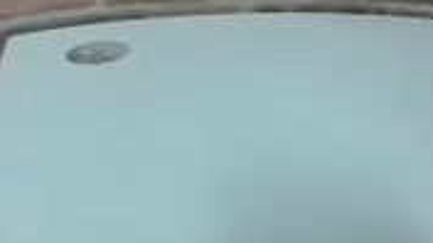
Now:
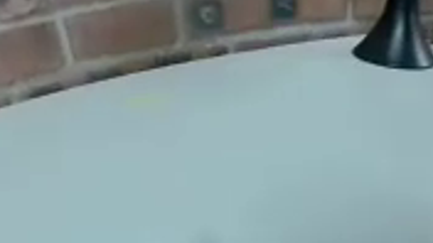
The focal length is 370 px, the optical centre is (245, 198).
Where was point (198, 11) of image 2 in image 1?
out of view
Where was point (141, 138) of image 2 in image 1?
[385, 56]
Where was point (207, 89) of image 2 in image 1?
[399, 36]
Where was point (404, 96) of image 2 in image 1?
out of view
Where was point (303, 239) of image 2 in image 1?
out of view
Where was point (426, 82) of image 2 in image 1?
out of view
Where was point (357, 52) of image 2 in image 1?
out of view
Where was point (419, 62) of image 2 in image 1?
out of view
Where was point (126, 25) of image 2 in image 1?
out of view
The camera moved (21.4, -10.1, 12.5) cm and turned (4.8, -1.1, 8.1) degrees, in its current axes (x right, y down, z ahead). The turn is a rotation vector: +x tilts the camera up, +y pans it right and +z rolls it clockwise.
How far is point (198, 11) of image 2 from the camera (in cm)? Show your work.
Same point in image 1: out of view, so can't triangulate
Depth ~ 38.4 cm
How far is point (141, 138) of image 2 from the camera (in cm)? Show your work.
Same point in image 1: (385, 56)
Lens distortion: too large to triangulate
Depth ~ 26.1 cm
